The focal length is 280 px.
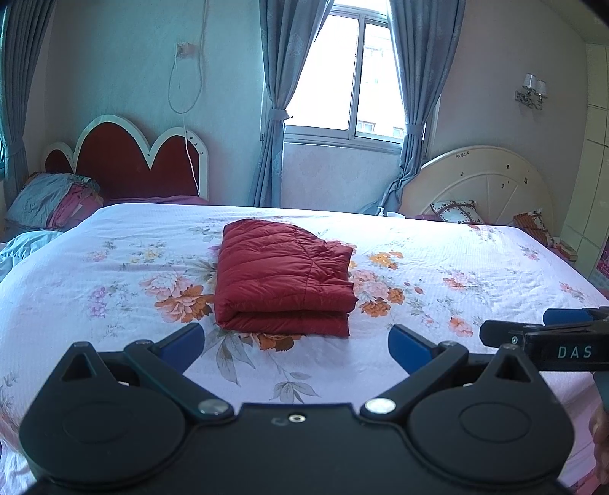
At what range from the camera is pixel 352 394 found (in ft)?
1.103

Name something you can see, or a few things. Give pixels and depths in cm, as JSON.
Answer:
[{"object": "red coat", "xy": [283, 280], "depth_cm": 43.8}, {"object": "flowery bed", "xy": [475, 274], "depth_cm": 66.5}]

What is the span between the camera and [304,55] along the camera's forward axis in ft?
4.153

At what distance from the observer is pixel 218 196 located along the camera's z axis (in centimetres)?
175.0

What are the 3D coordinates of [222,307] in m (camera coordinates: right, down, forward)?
(-0.110, 0.074, 0.402)

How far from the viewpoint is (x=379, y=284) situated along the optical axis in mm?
589

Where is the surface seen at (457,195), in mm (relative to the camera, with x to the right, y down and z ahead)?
(1129, -433, 1749)

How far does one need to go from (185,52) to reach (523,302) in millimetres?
1991

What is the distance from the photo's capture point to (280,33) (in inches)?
46.96

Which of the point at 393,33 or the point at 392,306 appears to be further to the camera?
the point at 393,33

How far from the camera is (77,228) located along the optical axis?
2.250 ft

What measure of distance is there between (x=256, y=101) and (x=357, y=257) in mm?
1286

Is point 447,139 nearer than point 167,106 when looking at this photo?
No

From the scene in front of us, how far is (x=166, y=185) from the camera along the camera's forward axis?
1.625 meters

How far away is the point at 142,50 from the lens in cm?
123.9

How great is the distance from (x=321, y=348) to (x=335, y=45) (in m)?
1.742

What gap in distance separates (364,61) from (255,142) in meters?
0.881

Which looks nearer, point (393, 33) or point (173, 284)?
point (173, 284)
